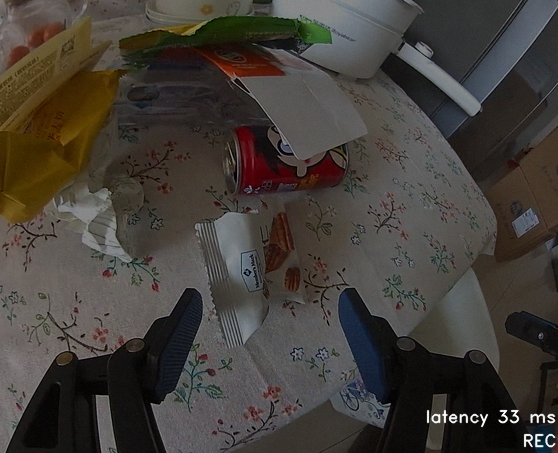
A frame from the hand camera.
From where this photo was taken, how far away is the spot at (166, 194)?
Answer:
around 18.2 cm
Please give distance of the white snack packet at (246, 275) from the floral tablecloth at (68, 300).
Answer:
around 12.2 cm
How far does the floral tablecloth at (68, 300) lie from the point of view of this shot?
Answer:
around 12.2 cm
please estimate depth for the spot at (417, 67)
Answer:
around 36.0 cm
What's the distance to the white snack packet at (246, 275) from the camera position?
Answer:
around 12.9 cm
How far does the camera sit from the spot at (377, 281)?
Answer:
around 20.5 cm
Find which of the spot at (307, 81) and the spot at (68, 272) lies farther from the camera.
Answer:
the spot at (307, 81)
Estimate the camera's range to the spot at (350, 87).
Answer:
around 36.7 cm
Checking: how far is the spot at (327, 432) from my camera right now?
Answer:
around 40.0 cm
